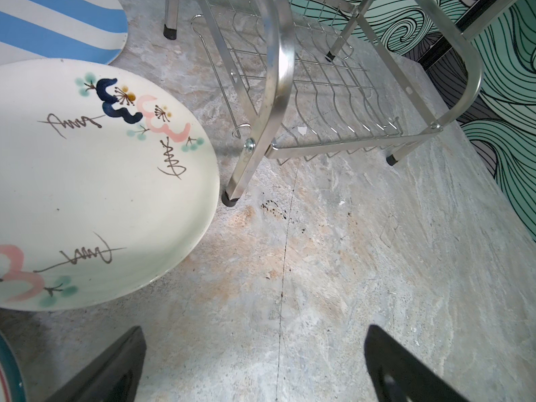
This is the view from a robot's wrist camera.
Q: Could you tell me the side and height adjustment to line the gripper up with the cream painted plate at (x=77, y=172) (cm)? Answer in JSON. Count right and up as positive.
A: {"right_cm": -13.9, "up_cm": 2.7}
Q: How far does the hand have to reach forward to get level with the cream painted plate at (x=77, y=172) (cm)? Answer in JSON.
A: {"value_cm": 11.3}
